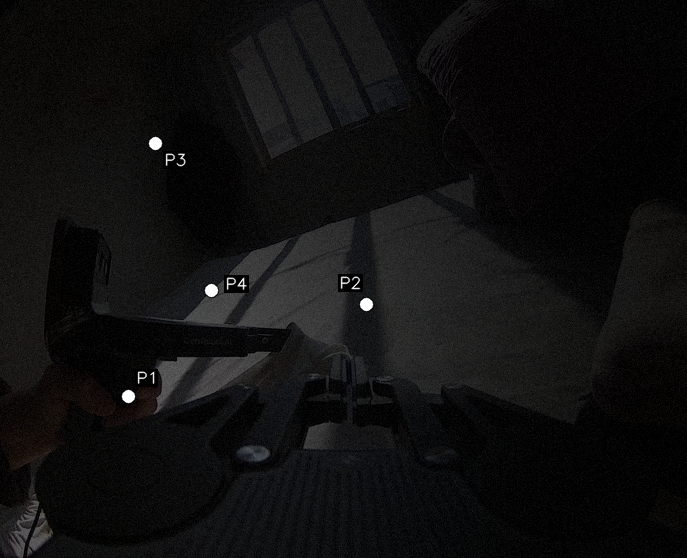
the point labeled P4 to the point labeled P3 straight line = 189 cm.
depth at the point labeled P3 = 216 cm.
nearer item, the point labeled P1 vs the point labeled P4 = The point labeled P1.
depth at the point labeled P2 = 55 cm.
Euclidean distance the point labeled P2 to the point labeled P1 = 42 cm.
